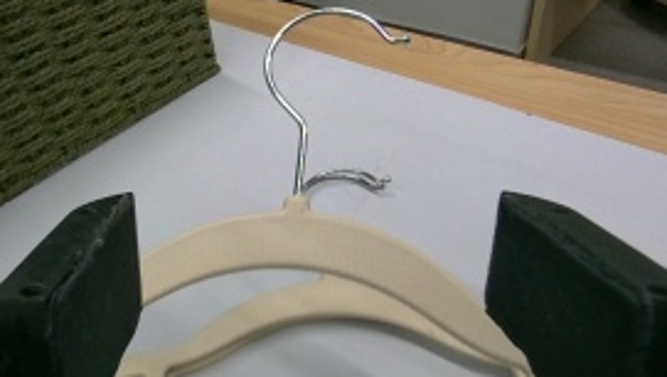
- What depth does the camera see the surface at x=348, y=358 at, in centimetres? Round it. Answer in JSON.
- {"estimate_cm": 23}
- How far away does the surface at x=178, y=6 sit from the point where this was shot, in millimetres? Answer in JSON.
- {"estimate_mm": 368}
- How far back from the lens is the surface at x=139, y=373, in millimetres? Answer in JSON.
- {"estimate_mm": 222}
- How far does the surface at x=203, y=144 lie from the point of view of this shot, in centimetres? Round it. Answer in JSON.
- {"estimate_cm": 35}
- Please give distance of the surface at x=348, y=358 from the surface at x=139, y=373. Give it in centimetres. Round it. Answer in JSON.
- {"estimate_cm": 9}
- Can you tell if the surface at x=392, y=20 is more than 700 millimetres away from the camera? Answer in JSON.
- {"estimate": true}
